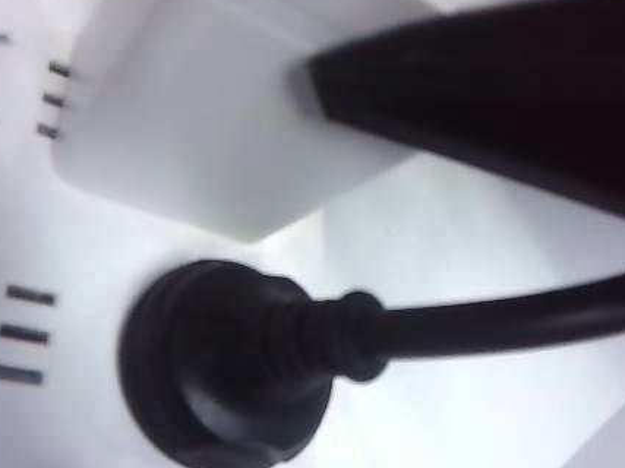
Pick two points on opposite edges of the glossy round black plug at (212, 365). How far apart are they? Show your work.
Actual span ≈ 3.5 cm
Edge pixels: (119, 343), (329, 394)
Apparent span = √((329 − 119)² + (394 − 343)²) = 216 px
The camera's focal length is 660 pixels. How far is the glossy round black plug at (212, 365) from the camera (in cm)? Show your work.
Depth = focal length × actual span / apparent span = 660 × 3.5 / 216 = 10.7 cm
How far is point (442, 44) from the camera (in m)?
0.063
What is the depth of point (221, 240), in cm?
12.3
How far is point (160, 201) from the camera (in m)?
0.112
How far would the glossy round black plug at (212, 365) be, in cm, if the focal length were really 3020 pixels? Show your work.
Depth = focal length × actual span / apparent span = 3020 × 3.5 / 216 = 48.9 cm
